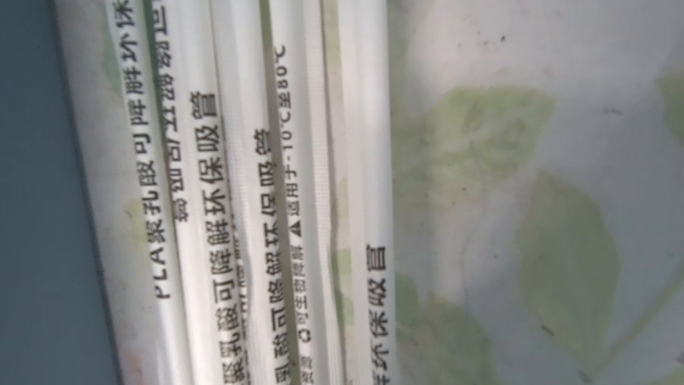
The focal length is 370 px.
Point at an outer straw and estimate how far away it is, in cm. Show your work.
Location: (360, 96)
Opposite edges: (347, 137), (390, 136)
Apparent size = √((390 − 347)² + (137 − 136)²) = 43 px
True size ≈ 1.1 cm
Distance = focal length × true size ÷ apparent size = 370 × 1.1 ÷ 43 = 9.5 cm
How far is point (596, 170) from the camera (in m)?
0.093
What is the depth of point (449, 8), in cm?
9.0
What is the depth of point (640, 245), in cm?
9.5
